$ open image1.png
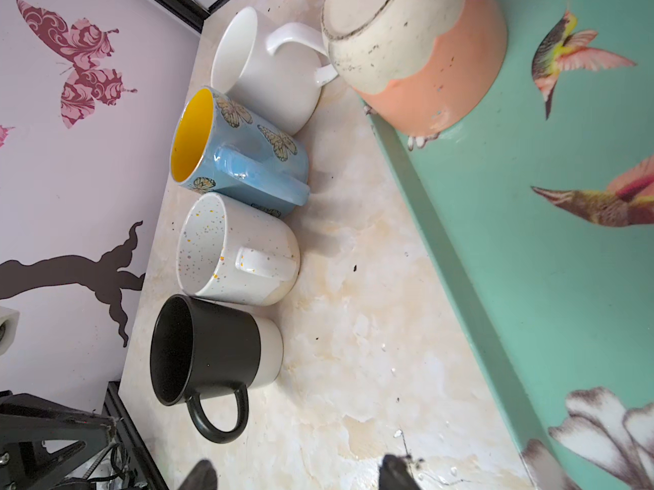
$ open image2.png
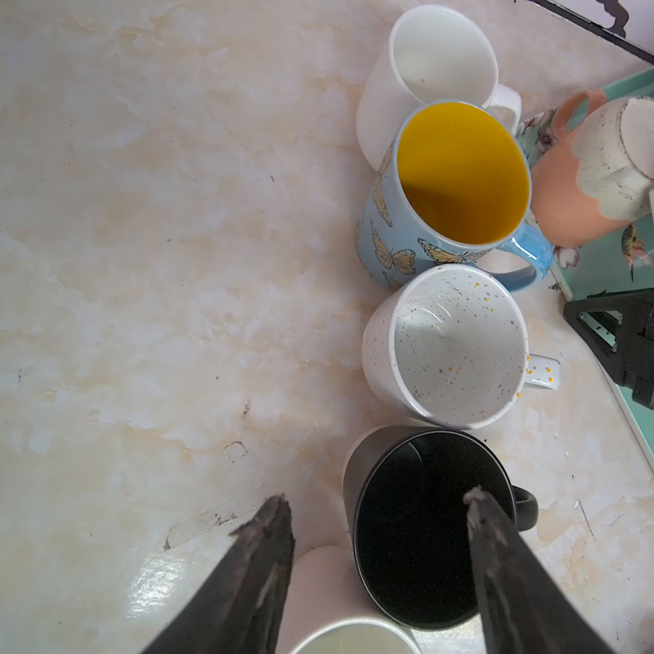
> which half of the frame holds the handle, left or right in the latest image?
right
